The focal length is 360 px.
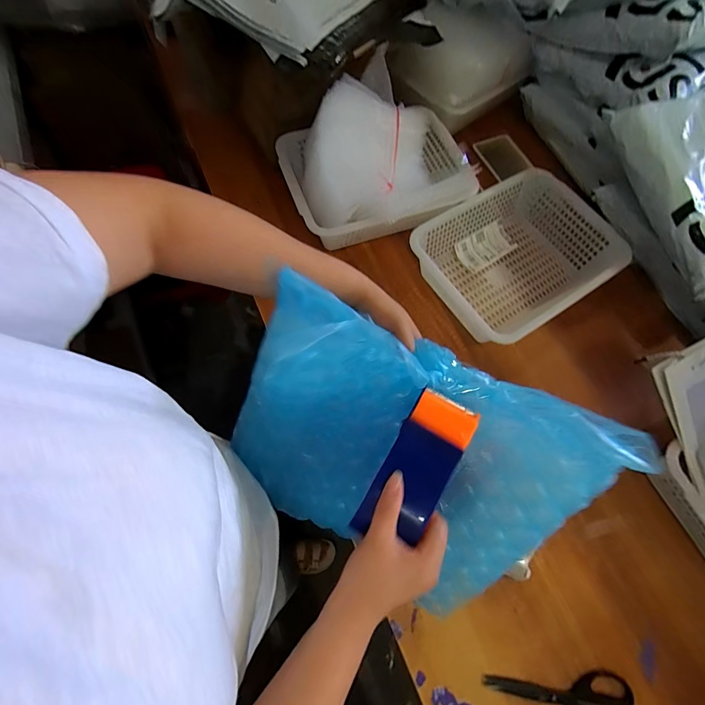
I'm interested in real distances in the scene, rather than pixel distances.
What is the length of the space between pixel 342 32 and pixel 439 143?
0.898 feet

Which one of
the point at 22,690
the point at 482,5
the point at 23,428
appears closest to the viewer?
the point at 22,690

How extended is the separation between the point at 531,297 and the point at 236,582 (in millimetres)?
688

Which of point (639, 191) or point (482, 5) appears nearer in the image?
point (639, 191)

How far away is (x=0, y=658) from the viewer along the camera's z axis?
13.4 centimetres

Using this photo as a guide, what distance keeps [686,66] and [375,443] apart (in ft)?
2.955

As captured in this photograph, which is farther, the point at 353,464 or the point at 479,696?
the point at 479,696

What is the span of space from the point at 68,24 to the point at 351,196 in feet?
4.482

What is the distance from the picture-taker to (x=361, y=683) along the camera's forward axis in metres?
1.136

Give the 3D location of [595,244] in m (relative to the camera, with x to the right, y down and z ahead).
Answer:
(0.468, -0.208, 0.702)

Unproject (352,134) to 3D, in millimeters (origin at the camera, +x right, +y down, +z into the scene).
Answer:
(0, -367, 613)

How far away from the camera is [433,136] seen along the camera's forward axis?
2.428ft

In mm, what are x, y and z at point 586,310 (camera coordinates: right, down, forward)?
(448, -80, 697)

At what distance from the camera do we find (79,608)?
15.8 centimetres

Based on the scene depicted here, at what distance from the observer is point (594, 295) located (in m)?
0.690

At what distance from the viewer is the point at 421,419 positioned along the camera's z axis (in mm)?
334

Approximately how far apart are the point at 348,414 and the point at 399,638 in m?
0.369

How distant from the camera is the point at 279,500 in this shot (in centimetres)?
49.0

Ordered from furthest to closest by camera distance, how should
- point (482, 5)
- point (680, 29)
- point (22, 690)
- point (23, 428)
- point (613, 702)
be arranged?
point (482, 5)
point (680, 29)
point (613, 702)
point (23, 428)
point (22, 690)

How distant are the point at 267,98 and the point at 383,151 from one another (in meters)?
0.310

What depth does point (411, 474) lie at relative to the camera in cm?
33.1

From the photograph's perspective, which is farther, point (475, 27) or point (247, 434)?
point (475, 27)

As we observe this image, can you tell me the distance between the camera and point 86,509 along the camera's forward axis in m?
0.174
